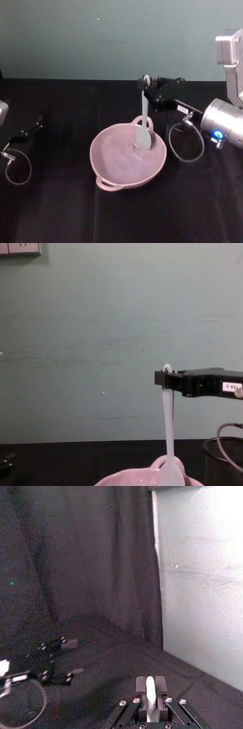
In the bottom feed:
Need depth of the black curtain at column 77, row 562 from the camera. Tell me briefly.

Estimated at 822mm.

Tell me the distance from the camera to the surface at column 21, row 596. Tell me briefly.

766mm, roughly.

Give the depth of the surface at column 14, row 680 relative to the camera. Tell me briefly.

Around 375mm.

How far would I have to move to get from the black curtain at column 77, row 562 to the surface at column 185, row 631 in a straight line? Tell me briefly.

It's about 555mm.

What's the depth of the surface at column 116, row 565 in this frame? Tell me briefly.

868mm.

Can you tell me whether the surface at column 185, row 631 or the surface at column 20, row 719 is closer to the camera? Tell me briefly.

Looks like the surface at column 20, row 719.

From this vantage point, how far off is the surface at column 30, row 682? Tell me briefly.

I'd say 522mm.

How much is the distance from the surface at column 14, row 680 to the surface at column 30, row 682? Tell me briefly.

Straight line: 163mm.

